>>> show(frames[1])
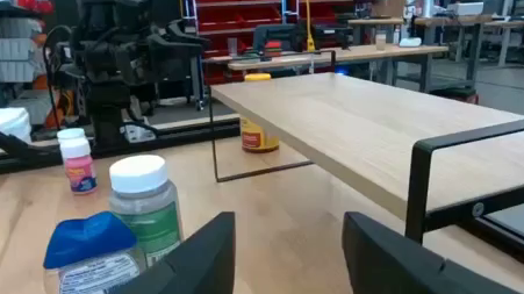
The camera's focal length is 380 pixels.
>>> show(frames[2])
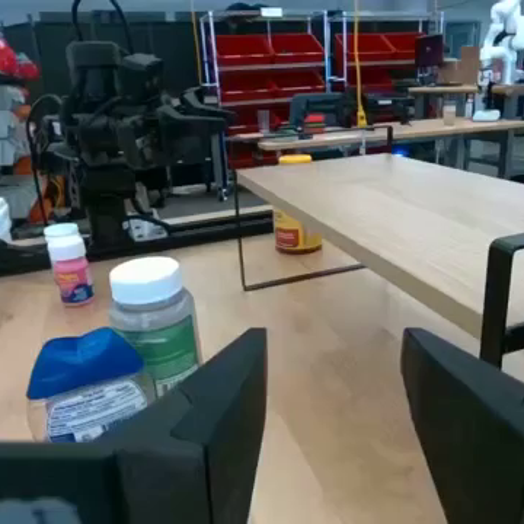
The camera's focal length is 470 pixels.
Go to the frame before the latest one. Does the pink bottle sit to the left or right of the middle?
left
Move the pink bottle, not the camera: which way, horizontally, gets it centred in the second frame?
right
